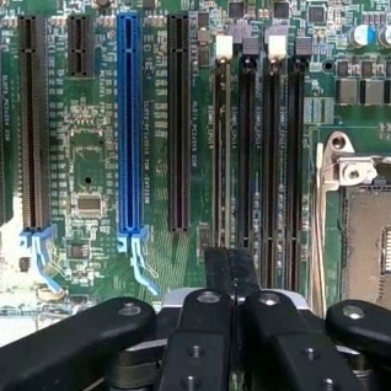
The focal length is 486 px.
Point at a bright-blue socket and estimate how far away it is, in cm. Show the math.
Position in the image: (127, 127)
Endpoints: (128, 12), (128, 238)
Size in pixels = 238 − 12 = 226 px
Actual size ≈ 9.2 cm
Distance from the camera = focal length × actual size / size in pixels = 486 × 9.2 / 226 = 19.8 cm
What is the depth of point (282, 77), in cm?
20.1
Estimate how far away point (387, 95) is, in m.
0.199
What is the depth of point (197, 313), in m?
0.104
